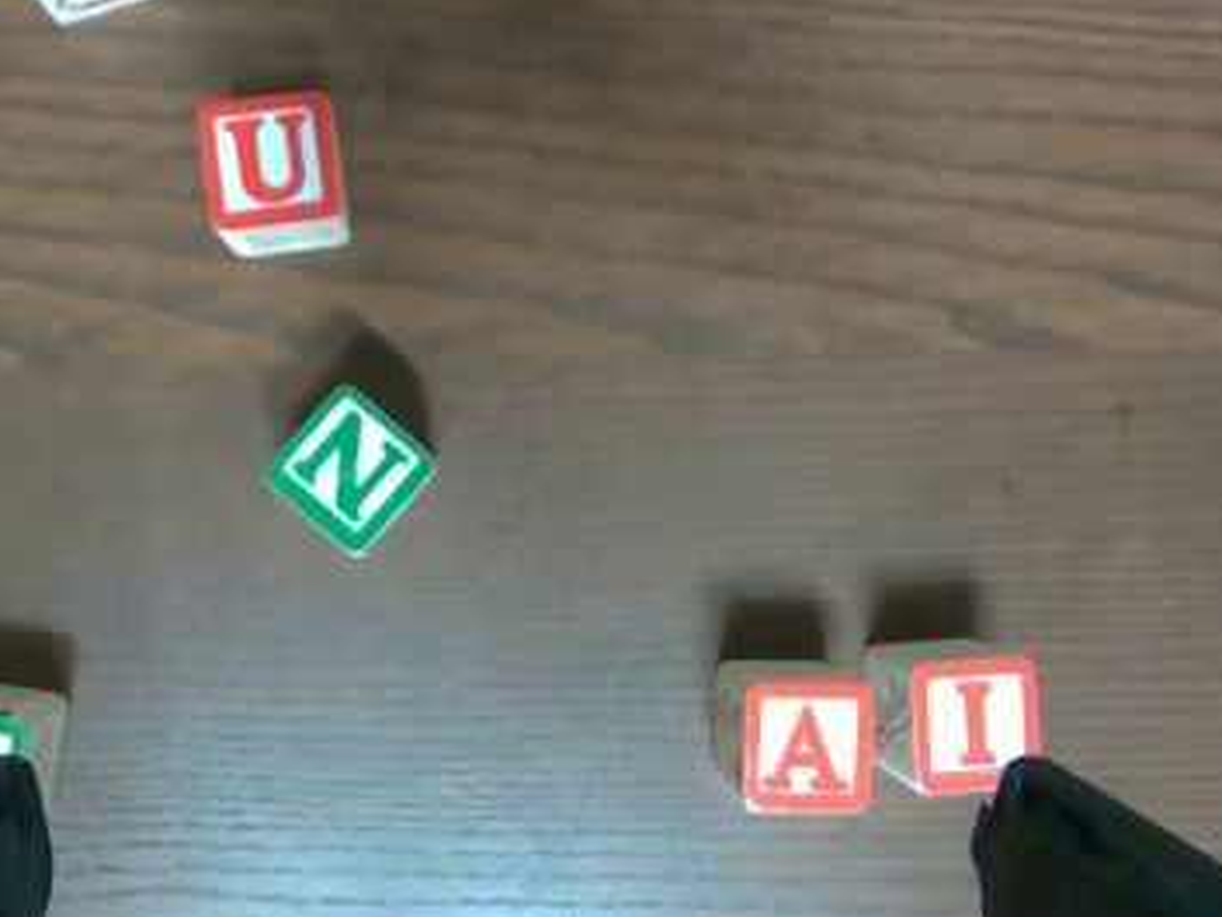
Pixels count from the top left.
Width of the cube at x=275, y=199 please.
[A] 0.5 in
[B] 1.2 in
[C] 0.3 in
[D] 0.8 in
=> B
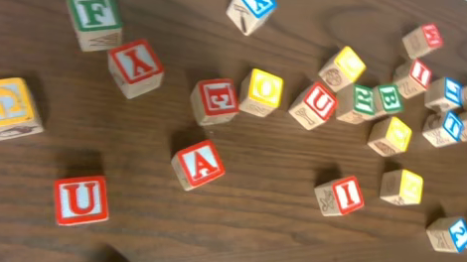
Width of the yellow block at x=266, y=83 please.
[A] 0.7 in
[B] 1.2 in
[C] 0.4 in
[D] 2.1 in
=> B
